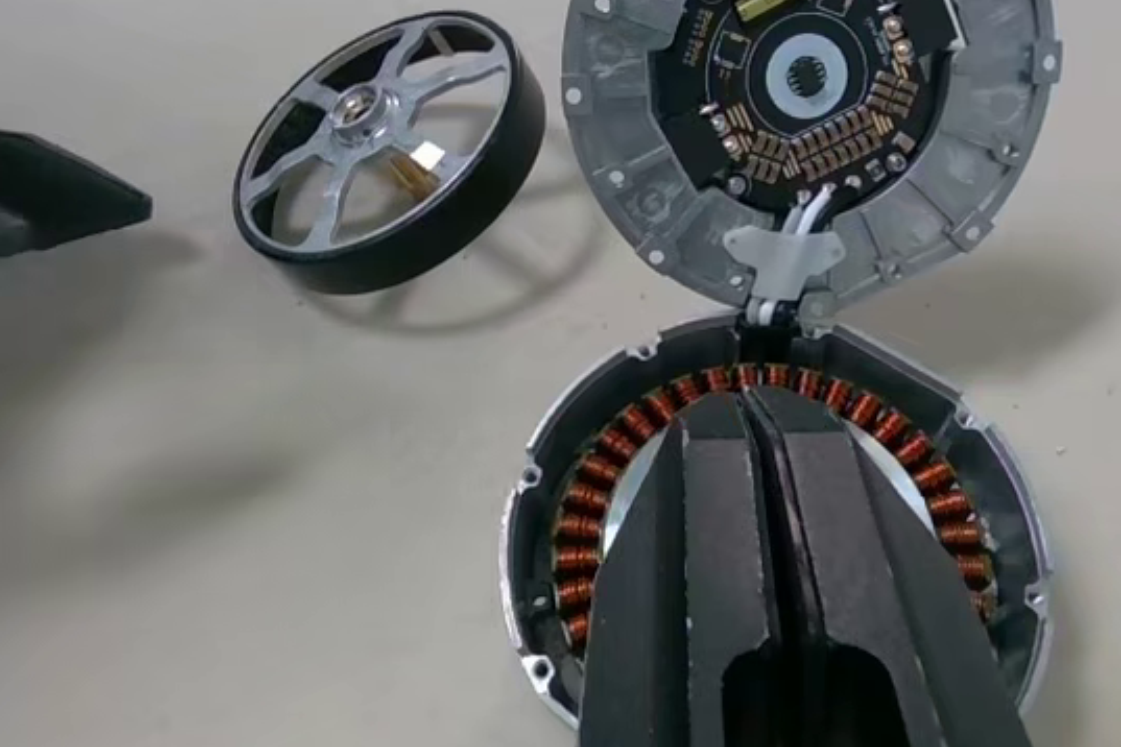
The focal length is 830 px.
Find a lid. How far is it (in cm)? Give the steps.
Pixel: (813, 49)
Opposite edges: (564, 76), (1057, 76)
Size in pixels = 1057 - 564 = 493 px
Actual size ≈ 9.3 cm
Depth = focal length * actual size / size in pixels = 830 * 9.3 / 493 = 15.7 cm
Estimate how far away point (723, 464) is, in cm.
7.8
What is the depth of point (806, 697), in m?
0.063
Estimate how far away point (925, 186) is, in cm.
16.0
